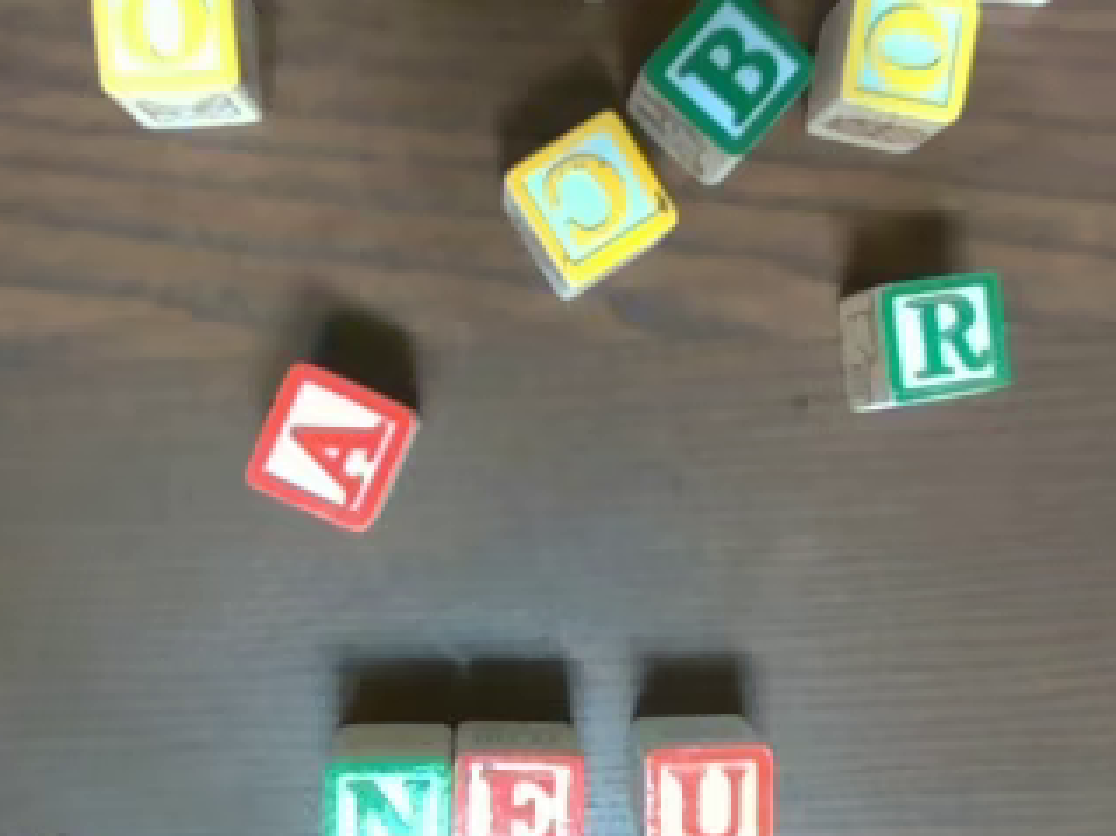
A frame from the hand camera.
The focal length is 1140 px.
From the red-lettered cube located at (341, 431), in which camera directions and by how much does the yellow cube located at (176, 15) lie? Left/right, up/down, forward/back please. left by 33 mm, up by 89 mm, back by 11 mm
Please say whether the red-lettered cube located at (341, 431) is too wide for gripper fingers that open to 60 mm. Reply YES or NO. NO
